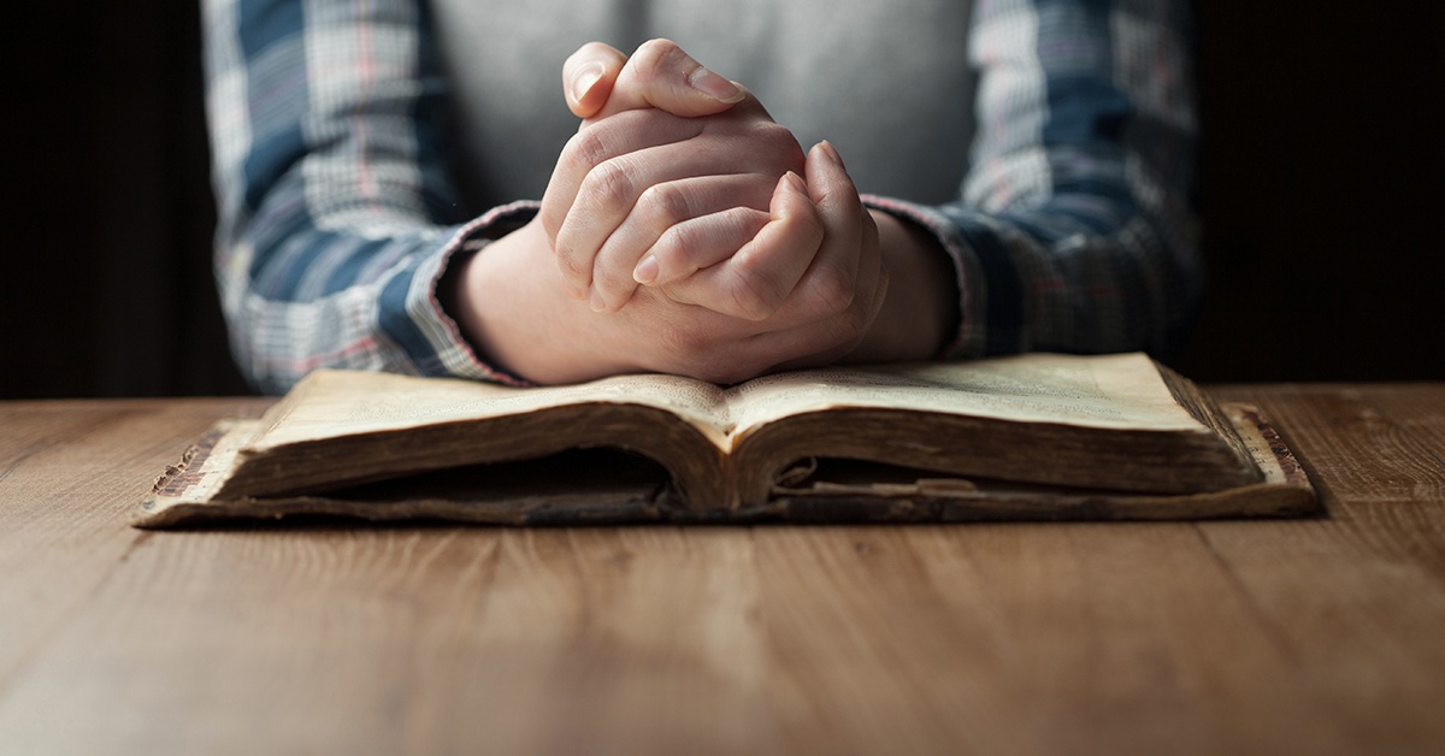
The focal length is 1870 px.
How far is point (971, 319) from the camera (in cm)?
71.0
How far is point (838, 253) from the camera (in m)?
0.594
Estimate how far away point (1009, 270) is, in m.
0.743
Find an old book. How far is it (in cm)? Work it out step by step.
Location: (743, 450)
Endpoints: (161, 476), (1272, 441)
Size in pixels = sqrt((1272 - 161)**2 + (476 - 441)**2) = 1112 px
Physical size ~ 32.0 cm
Distance from the camera = focal length * physical size / size in pixels = 1870 * 32.0 / 1112 = 53.8 cm
